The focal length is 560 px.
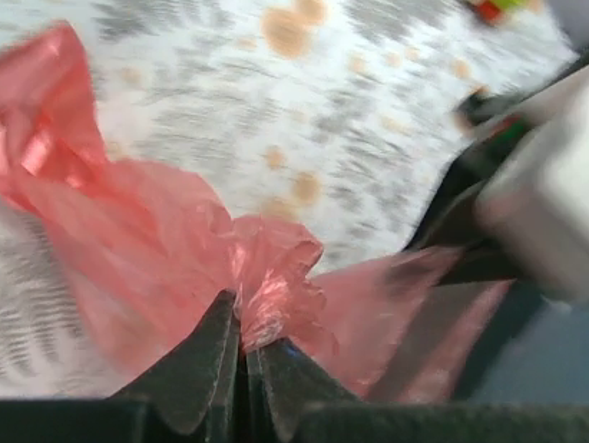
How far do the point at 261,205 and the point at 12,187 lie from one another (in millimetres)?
190

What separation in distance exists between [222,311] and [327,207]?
37.7 cm

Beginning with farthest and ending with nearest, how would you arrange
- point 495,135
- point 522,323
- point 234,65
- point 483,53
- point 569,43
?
1. point 569,43
2. point 483,53
3. point 522,323
4. point 234,65
5. point 495,135

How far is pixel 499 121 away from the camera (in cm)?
21.4

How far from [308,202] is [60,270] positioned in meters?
0.211

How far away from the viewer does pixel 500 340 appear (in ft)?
1.902

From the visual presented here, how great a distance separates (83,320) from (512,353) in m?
0.428

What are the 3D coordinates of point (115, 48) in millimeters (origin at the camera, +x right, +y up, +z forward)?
(-136, 131, 418)

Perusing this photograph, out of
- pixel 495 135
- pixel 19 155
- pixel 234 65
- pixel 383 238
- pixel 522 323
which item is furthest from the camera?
pixel 522 323

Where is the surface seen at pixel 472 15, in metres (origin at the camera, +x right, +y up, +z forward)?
(0.195, 0.228, 0.641)

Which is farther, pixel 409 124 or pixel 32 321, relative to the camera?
pixel 409 124

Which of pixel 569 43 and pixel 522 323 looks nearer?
pixel 522 323

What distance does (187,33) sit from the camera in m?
0.452

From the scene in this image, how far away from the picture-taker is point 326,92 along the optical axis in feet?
1.690

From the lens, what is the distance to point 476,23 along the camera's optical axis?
0.643 metres

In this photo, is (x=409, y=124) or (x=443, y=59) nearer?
(x=409, y=124)

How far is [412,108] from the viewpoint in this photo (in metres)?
0.568

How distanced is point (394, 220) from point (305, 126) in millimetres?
121

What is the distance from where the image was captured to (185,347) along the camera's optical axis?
0.325ft

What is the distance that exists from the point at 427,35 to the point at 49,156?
0.412 m

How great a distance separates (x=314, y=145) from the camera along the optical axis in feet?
1.638

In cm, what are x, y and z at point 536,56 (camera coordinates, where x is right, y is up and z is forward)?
(28.5, 19.5, 69.0)

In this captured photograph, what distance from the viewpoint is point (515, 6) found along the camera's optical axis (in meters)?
0.614
